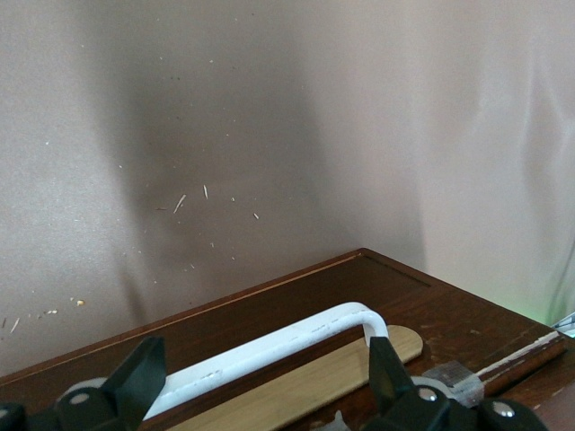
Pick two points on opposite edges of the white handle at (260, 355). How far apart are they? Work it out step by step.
Real size ≈ 10.8 cm
Opposite edges: (162, 389), (380, 316)
Apparent size = sqrt((380 - 162)^2 + (389 - 316)^2) = 230 px
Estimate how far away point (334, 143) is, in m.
0.323
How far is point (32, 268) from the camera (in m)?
0.247
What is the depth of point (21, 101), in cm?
22.8
